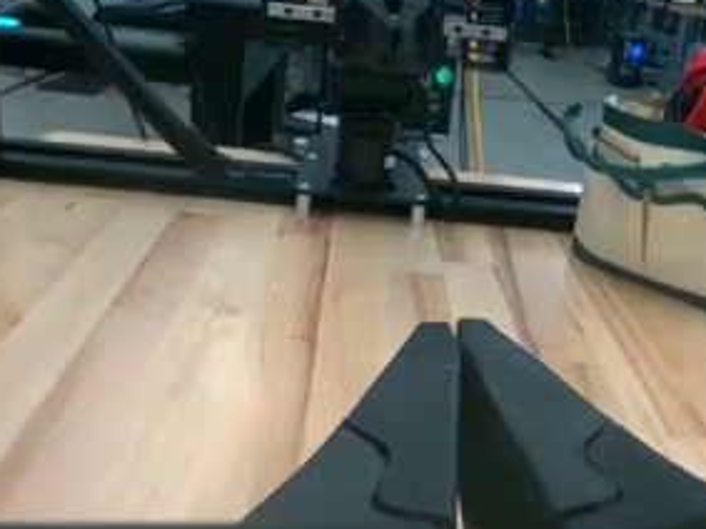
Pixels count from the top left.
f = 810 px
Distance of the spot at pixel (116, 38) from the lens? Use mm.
1198
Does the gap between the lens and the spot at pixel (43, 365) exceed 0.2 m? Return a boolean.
True
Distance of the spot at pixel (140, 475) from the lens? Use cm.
38.3
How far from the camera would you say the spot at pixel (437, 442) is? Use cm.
7.1
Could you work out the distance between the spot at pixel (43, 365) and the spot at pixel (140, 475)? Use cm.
11.7
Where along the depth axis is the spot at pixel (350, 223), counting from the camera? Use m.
0.729
